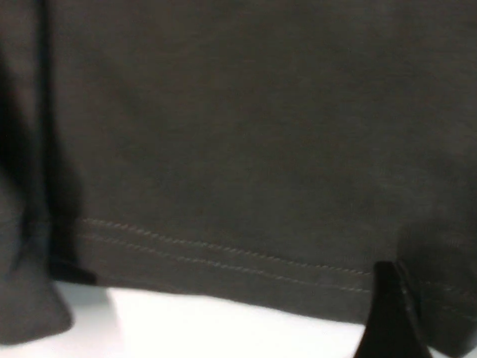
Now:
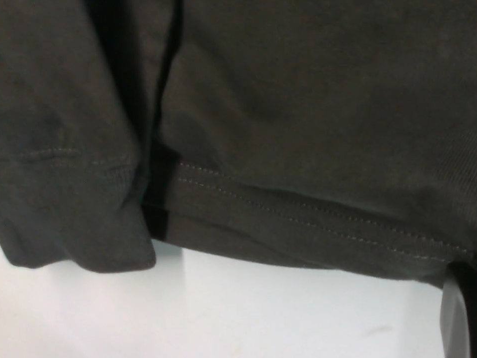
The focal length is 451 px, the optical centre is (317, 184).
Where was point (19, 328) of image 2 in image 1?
out of view
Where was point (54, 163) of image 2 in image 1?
out of view
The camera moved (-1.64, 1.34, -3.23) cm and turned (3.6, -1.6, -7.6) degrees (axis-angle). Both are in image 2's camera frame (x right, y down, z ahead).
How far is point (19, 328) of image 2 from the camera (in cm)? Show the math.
Match in image 1: out of view, so can't triangulate
Depth: about 27.2 cm
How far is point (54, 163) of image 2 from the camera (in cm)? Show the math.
Match in image 1: out of view, so can't triangulate
Depth: about 17.2 cm
